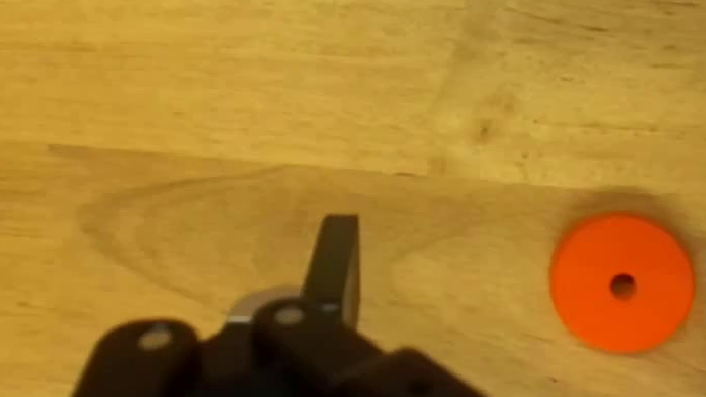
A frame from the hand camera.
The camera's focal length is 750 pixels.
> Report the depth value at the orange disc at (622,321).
roughly 19.5 centimeters
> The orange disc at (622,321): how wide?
roughly 3.7 centimeters
